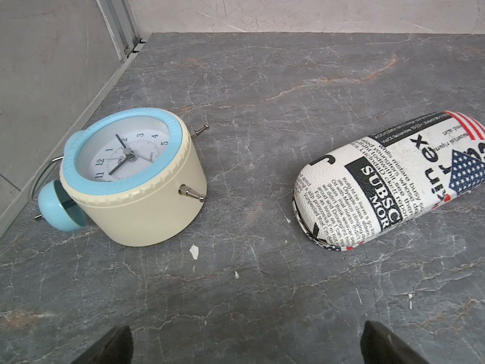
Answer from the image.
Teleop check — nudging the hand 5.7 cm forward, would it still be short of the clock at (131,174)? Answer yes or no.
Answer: Yes.
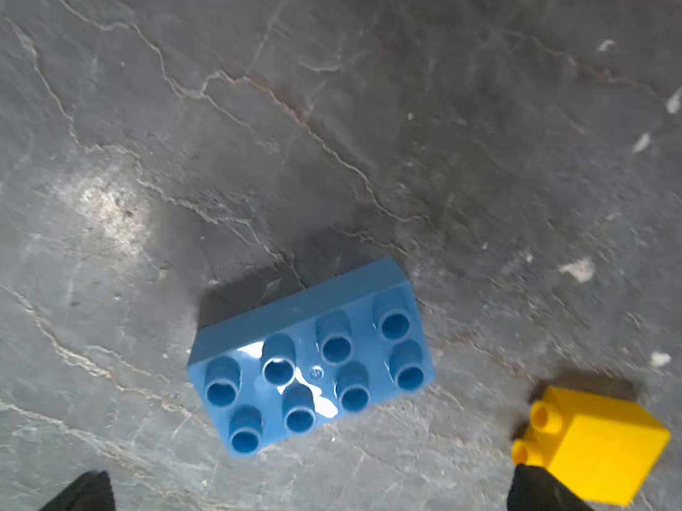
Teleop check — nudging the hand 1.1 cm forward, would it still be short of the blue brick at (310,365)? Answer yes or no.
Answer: Yes.
